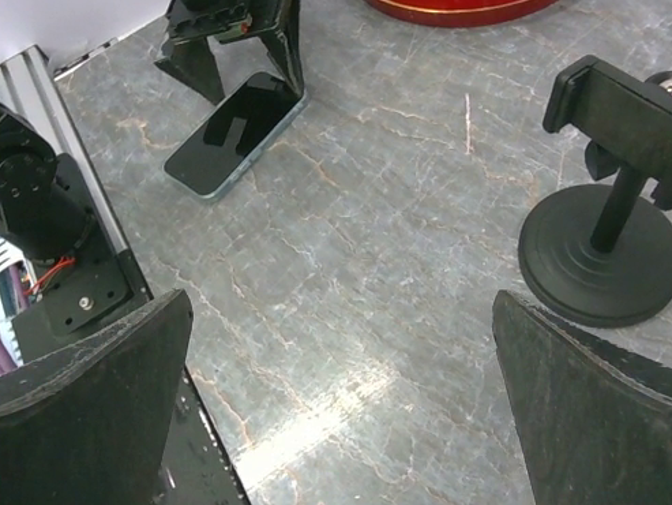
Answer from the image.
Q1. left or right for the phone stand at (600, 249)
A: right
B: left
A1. A

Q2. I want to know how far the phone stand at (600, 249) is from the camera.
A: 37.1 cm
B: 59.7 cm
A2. A

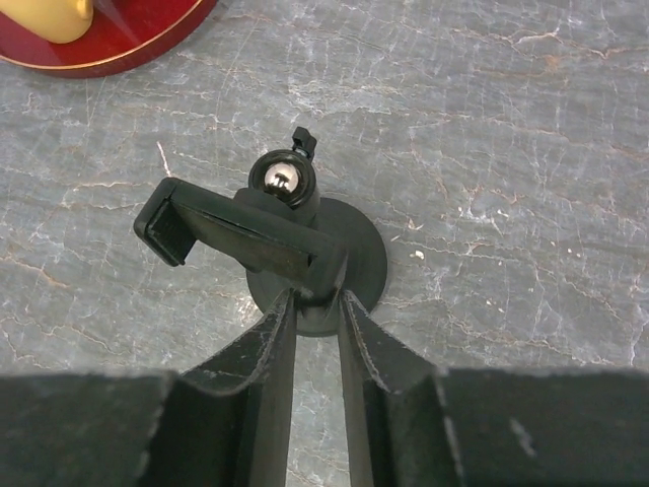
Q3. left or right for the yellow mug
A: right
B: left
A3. B

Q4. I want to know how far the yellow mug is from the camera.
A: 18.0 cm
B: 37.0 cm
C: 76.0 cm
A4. B

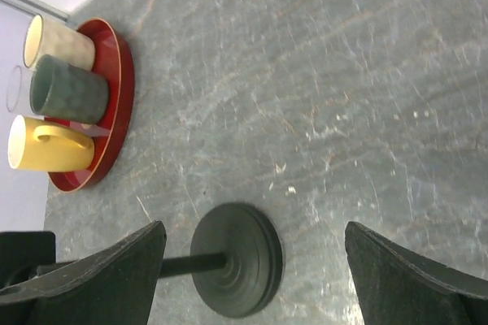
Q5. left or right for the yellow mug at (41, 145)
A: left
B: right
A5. A

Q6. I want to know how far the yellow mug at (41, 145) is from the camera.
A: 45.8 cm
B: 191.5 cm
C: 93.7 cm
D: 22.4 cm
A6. A

